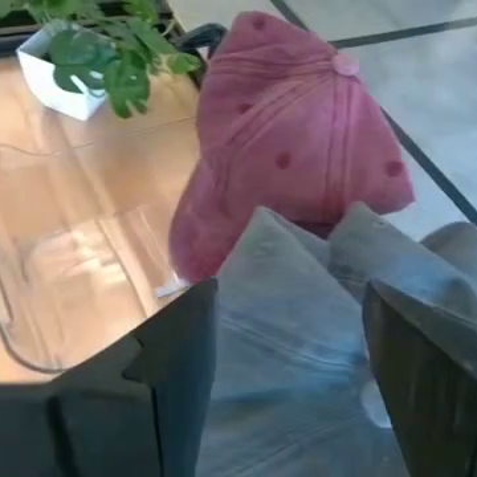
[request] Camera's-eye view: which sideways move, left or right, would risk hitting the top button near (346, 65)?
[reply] right
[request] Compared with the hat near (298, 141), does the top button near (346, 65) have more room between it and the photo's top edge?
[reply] no
